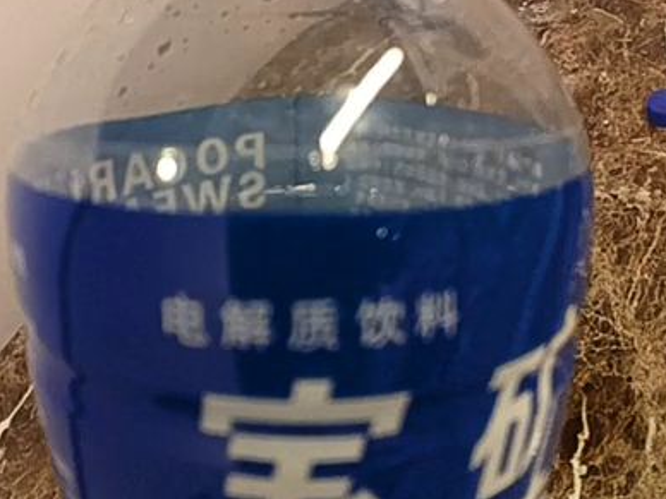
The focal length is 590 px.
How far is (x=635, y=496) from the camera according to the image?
0.220 metres

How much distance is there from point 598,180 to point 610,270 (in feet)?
0.234

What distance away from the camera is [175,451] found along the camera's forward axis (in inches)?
2.01

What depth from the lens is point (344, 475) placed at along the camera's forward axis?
5.1cm

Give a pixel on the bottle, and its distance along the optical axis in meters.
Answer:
(299,354), 0.048 meters

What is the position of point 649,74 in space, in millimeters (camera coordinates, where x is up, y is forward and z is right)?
(127, 390, 243)

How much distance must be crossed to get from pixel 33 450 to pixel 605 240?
0.409 m

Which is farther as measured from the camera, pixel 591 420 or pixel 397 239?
pixel 591 420

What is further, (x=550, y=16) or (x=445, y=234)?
(x=550, y=16)

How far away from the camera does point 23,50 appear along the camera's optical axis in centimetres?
48.2

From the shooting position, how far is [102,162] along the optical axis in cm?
5.2

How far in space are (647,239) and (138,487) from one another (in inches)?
12.66

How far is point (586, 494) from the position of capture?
0.231 meters

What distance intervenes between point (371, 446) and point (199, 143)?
0.103ft

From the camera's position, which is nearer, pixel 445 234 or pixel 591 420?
pixel 445 234

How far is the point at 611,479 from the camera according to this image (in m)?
0.231

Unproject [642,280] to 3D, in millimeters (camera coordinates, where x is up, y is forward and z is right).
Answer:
(-19, 290, 168)

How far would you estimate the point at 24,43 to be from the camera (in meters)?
0.482
